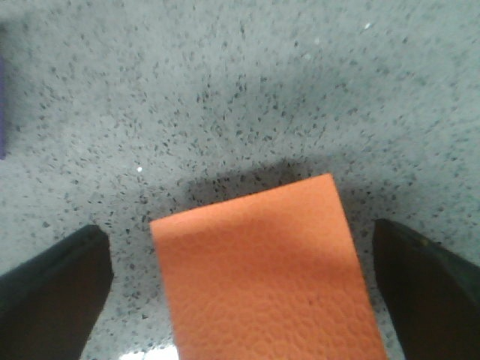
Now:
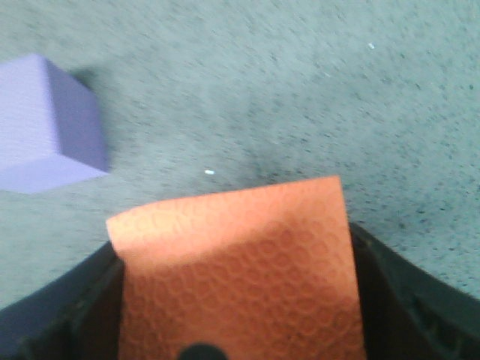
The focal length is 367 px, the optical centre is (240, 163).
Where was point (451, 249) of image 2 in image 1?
hidden
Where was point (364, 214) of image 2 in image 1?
hidden
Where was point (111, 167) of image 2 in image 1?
[10, 153]
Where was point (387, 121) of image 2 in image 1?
[379, 121]
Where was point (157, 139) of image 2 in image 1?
[75, 120]
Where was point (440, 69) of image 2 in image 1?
[452, 61]
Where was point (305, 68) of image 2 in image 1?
[279, 46]
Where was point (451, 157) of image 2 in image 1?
[459, 177]
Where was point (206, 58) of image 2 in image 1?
[154, 23]
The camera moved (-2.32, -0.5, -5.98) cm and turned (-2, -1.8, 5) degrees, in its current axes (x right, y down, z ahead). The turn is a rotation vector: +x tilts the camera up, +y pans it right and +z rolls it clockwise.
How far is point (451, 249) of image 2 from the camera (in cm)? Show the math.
Same point in image 1: hidden, so can't triangulate
Depth: about 21.5 cm
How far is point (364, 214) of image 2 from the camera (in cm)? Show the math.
Same point in image 1: hidden, so can't triangulate
Depth: about 22.4 cm
